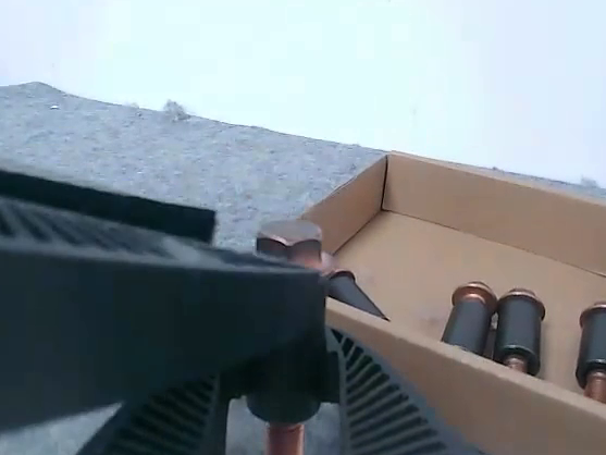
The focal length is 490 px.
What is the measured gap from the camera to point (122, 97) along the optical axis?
56.5 centimetres

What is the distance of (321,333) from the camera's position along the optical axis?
10.8 cm

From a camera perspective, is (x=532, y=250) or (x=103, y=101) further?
(x=103, y=101)

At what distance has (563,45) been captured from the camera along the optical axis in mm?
353

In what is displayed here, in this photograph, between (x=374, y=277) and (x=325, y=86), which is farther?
(x=325, y=86)

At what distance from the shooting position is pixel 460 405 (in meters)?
0.17

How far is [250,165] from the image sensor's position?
0.41 metres

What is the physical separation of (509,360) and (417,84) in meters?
0.28

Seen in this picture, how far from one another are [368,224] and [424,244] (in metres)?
0.04

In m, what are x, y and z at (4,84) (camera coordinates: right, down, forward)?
(-0.383, -0.184, 0.644)

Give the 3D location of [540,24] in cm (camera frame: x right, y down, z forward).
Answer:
(17.1, -14.7, 35.3)

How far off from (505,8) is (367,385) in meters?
0.35

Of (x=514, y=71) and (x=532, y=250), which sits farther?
(x=514, y=71)

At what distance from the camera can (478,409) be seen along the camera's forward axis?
165mm

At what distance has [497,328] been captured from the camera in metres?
0.21

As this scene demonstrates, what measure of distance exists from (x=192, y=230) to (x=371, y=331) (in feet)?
0.30

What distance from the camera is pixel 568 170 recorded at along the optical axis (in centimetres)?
38.9

